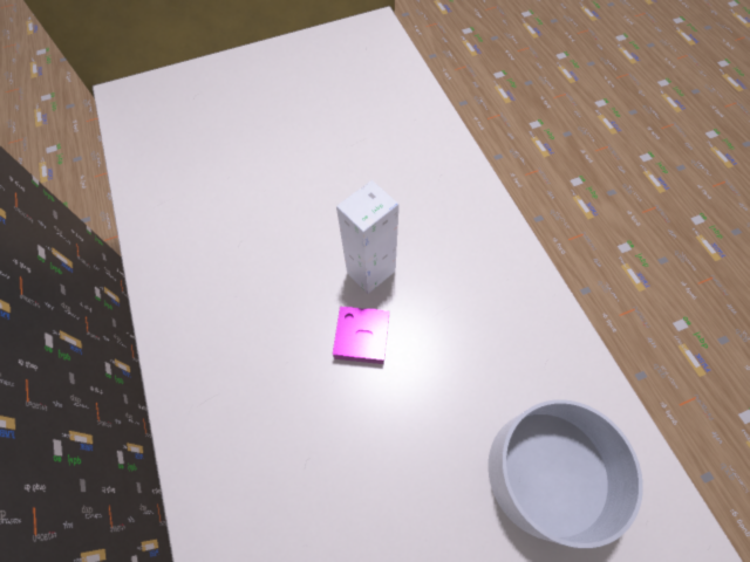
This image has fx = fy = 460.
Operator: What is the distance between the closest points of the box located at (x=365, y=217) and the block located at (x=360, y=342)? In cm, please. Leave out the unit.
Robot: 3.1
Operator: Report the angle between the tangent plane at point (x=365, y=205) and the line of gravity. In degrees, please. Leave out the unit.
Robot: 90
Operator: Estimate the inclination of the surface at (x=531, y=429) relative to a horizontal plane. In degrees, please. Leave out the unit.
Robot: 0
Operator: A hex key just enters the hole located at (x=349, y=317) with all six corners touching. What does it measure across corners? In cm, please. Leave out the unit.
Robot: 1.3
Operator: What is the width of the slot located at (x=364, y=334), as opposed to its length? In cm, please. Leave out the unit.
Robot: 1.3
